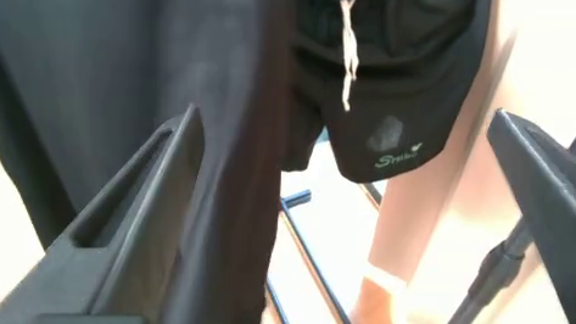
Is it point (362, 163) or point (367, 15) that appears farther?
point (362, 163)

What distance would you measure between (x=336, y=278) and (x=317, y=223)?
204 mm

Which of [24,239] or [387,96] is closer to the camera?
[387,96]

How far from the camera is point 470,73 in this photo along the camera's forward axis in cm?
60.9

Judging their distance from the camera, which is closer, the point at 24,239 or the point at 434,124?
the point at 434,124

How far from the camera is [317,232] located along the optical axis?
4.328ft

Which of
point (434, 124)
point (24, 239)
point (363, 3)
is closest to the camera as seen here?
point (363, 3)

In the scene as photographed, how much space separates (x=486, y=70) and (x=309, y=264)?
81.8 cm

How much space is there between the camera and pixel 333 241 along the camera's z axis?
4.246ft

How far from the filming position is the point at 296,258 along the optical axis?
1.258m

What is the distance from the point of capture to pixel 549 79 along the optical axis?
21.28 inches

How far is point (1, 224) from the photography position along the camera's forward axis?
1.247 metres

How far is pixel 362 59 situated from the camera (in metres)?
0.536

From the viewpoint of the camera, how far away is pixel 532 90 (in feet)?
1.887

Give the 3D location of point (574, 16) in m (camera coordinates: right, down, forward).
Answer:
(0.375, -0.191, 0.476)

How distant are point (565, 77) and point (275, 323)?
931 millimetres

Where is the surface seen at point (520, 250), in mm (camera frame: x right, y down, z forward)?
(209, 80, 342)

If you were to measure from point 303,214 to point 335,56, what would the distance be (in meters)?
0.900

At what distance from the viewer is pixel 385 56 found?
54.8 centimetres

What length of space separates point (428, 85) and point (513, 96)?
0.466 feet

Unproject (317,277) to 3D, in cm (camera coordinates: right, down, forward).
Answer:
(8.9, 34.9, 121.3)

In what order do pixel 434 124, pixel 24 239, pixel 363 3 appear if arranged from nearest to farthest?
1. pixel 363 3
2. pixel 434 124
3. pixel 24 239

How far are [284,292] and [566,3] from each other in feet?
3.261
